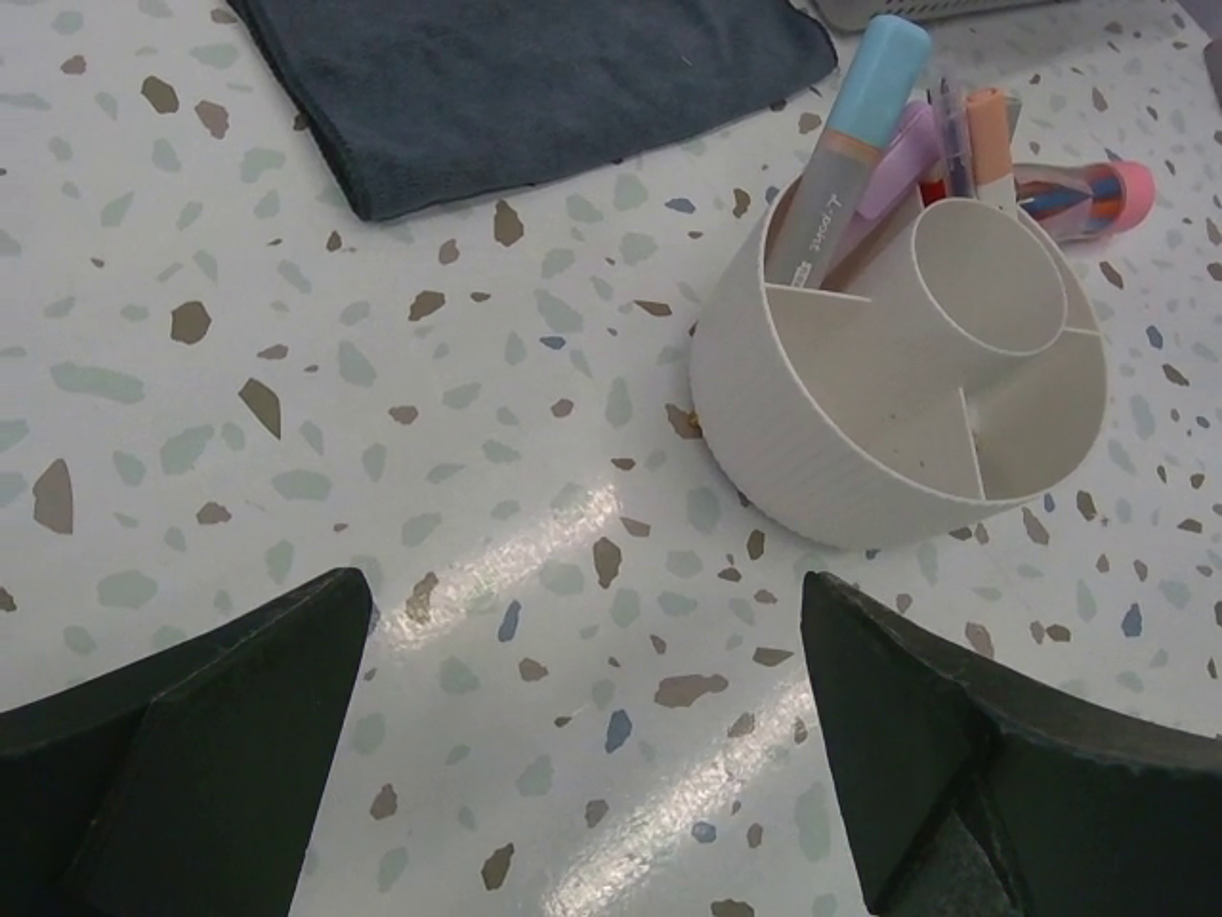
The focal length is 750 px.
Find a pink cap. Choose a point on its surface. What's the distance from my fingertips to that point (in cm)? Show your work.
Where the fingertips would meet: pixel (581, 587), depth ~ 14.8 cm
Pink cap: pixel (1135, 176), depth ~ 42.2 cm
Ahead = object depth - fingertip depth = 42.2 - 14.8 = 27.4 cm
Right of the fingertips ~ 30.2 cm
Down from the fingertips ~ -18.9 cm
Straight-line distance = sqrt(ahead**2 + right**2 + down**2) = sqrt(27.4**2 + 30.2**2 + (-18.9)**2) = 44.9 cm
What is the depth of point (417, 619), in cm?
27.4
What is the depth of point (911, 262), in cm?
24.1
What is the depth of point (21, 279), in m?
0.276
